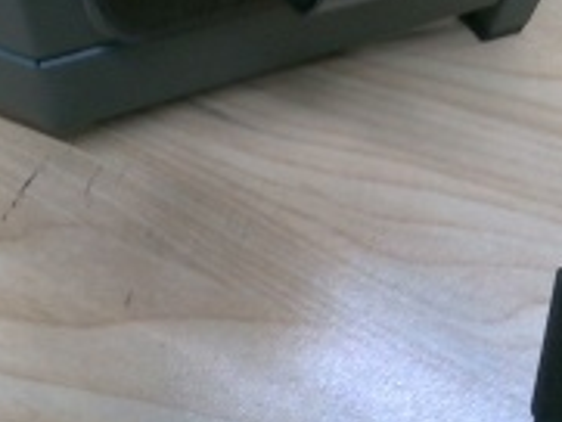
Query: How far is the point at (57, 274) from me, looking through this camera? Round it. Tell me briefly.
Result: Roughly 0.14 m from the viewpoint.
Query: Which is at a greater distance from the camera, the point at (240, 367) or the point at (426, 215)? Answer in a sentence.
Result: The point at (426, 215) is further.
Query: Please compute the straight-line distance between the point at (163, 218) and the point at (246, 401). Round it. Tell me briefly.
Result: Looks like 0.05 m.
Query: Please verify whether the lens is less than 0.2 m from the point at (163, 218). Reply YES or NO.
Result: YES
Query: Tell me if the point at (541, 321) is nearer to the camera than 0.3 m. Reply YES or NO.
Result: YES
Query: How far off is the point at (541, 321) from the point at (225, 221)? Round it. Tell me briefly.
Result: About 0.07 m.
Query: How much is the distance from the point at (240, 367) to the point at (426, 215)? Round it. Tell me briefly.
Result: Around 0.06 m.
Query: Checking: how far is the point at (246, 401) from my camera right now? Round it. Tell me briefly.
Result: Around 0.13 m.
